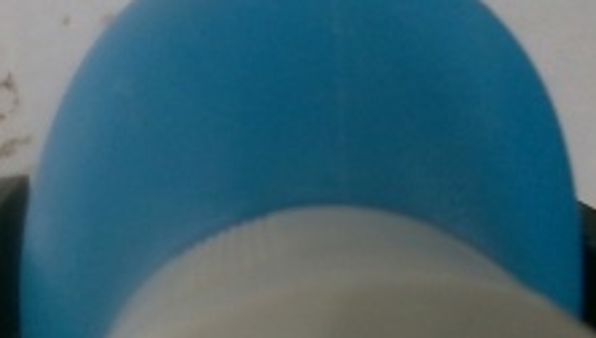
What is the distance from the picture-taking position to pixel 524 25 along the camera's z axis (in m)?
0.216

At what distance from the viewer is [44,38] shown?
0.635ft

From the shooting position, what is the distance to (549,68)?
0.721 ft

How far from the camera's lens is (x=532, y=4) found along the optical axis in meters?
0.215

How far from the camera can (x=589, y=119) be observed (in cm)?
22.5
